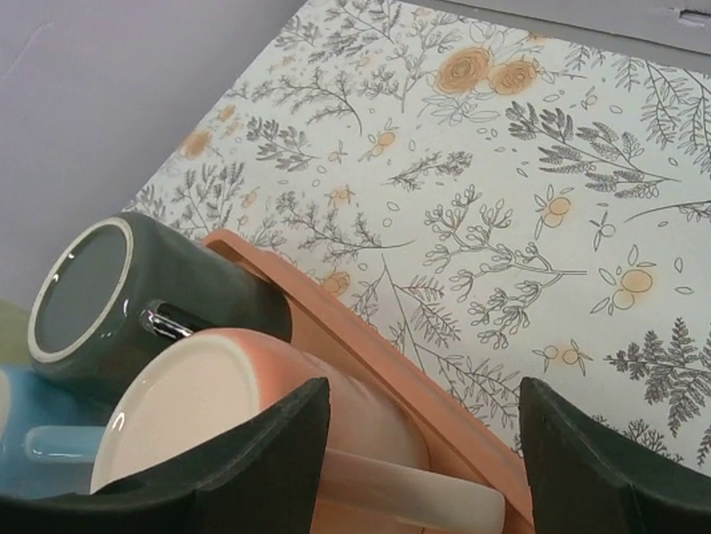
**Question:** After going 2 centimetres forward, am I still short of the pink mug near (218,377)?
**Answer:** no

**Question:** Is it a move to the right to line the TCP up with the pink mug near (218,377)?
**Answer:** no

